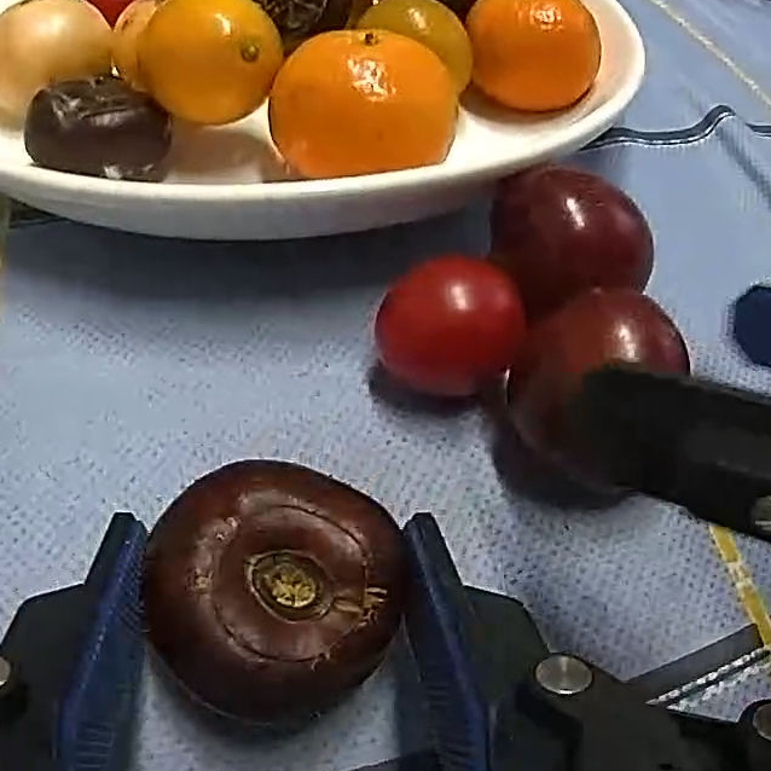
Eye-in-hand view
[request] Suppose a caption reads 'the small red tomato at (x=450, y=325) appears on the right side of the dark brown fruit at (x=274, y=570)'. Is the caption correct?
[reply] Yes.
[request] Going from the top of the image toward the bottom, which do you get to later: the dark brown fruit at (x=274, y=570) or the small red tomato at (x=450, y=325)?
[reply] The dark brown fruit.
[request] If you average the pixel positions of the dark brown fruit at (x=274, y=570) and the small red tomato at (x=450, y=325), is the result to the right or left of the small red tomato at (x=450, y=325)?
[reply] Left.
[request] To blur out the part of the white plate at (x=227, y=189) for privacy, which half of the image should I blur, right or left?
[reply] Left.
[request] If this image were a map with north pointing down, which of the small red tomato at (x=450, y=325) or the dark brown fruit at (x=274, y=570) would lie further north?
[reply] The dark brown fruit.
